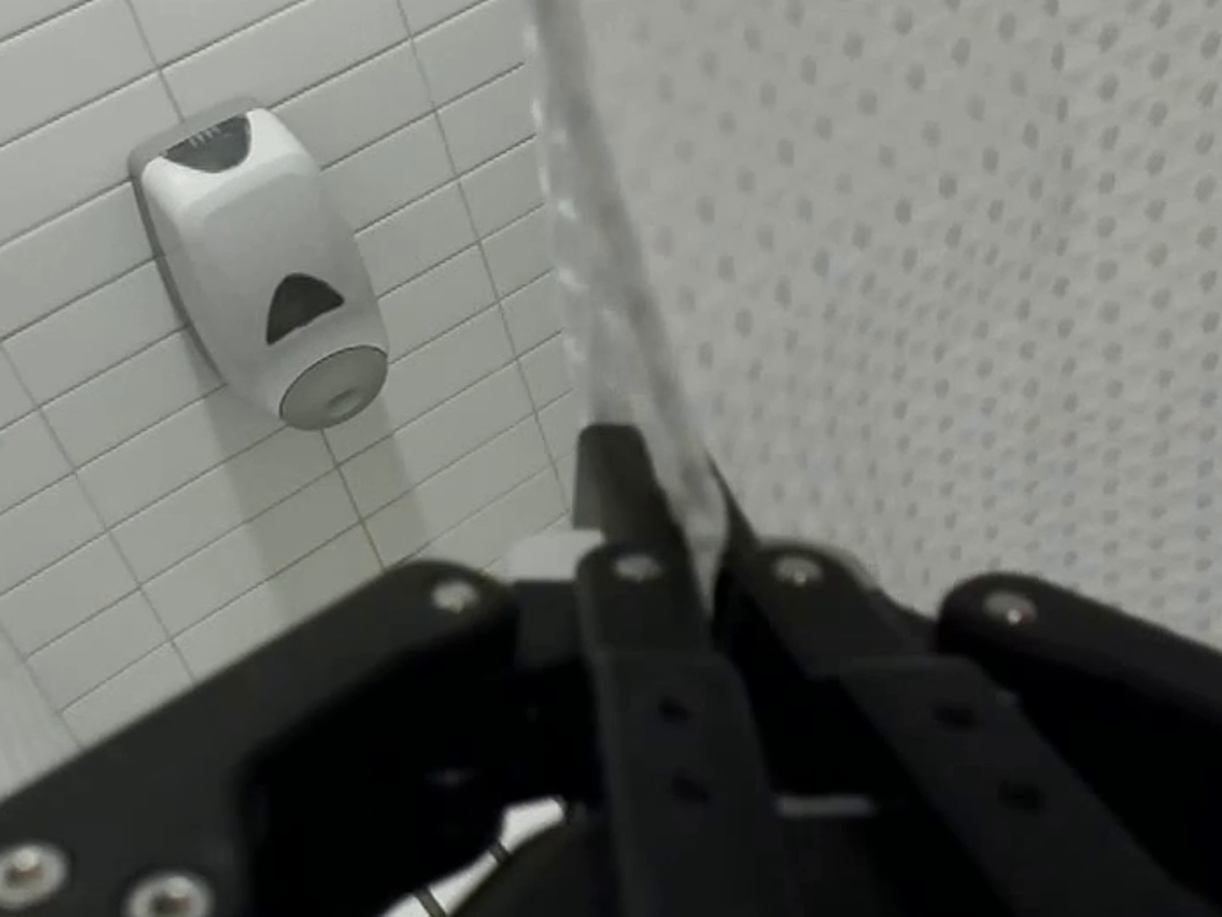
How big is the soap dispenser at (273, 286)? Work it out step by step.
Actual size ~ 31.7 cm
Edge pixels: (191, 121), (342, 423)
Size in the image = sqrt((342 - 191)**2 + (423 - 121)**2) = 338 px
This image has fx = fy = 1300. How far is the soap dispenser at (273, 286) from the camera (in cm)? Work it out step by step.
Distance from the camera = focal length * actual size / size in the image = 1300 * 31.7 / 338 = 121.9 cm
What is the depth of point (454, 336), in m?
1.393
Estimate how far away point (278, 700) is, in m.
0.104
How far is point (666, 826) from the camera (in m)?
0.084
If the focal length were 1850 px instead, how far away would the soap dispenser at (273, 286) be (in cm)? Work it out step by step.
Distance from the camera = focal length * actual size / size in the image = 1850 * 31.7 / 338 = 173.5 cm
